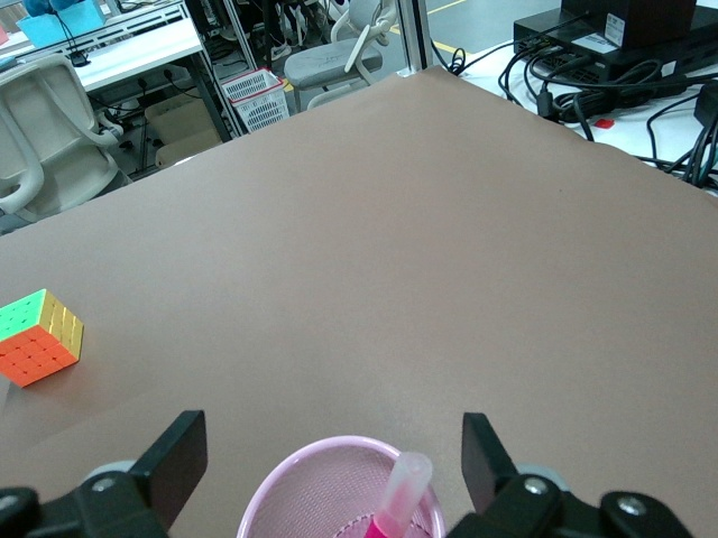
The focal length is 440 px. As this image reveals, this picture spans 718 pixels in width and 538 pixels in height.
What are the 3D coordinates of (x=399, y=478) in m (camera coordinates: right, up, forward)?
(0.016, -0.084, 0.179)

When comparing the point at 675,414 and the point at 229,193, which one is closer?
the point at 675,414

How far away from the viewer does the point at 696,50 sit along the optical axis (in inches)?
22.44

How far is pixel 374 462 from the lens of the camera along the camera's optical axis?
0.21 metres

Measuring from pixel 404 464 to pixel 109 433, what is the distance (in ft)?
1.00

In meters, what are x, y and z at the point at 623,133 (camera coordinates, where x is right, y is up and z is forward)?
(0.319, 0.171, 0.527)

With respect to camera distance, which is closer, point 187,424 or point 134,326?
point 187,424

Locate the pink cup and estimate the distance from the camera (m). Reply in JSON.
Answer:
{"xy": [295, 484], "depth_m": 0.213}

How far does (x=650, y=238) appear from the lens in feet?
1.25

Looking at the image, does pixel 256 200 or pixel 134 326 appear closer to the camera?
pixel 134 326

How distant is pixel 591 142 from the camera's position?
505 millimetres

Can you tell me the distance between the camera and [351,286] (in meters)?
0.43

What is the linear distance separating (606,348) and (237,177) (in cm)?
53.5

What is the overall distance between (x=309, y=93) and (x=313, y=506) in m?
2.23

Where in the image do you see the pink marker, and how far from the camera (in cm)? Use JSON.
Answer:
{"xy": [401, 500], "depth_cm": 18.0}

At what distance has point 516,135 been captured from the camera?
555 millimetres

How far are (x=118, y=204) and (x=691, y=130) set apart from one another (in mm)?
794

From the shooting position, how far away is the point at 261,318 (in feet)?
1.39

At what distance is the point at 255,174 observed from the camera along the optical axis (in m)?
0.65
